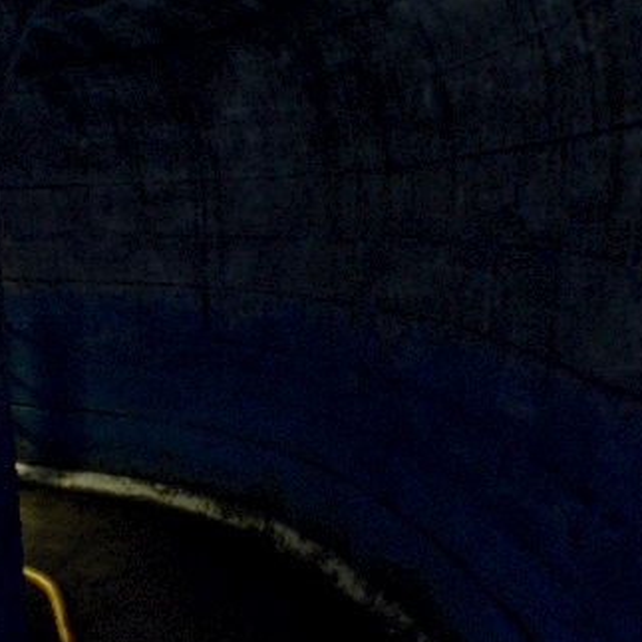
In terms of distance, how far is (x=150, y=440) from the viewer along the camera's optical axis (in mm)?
4452

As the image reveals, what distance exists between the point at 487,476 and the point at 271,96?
2.21 meters

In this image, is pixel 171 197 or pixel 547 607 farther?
pixel 171 197

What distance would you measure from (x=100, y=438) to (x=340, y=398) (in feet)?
6.79

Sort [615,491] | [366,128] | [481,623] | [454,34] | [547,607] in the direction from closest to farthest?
[615,491], [547,607], [454,34], [481,623], [366,128]

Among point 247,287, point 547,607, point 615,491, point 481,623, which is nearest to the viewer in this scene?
point 615,491

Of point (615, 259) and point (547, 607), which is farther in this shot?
point (547, 607)

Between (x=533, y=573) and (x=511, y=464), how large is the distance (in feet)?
1.21

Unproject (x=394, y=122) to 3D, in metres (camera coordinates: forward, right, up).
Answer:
(2.99, 0.30, 0.89)

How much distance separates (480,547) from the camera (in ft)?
8.61

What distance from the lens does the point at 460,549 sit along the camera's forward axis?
109 inches

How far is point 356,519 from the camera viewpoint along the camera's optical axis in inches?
139

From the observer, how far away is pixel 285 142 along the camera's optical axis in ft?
11.7

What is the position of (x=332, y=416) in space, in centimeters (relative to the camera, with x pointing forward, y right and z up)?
(362, 4, -54)

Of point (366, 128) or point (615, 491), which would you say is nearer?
point (615, 491)

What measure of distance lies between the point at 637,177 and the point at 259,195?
2.37m

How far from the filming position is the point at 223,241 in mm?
3981

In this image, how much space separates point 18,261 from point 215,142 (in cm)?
180

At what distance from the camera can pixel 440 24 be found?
246 cm

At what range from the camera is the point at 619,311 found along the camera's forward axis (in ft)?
6.02

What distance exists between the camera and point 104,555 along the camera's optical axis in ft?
12.1

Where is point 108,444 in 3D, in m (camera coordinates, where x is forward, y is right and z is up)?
(4.54, -1.61, -0.93)

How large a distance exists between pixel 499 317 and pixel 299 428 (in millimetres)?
1688
